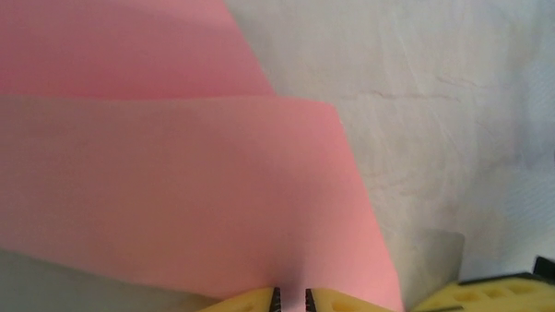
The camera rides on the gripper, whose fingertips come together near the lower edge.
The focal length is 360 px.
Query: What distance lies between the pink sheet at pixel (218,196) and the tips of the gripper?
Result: About 0.038 m from the pink sheet at pixel (218,196).
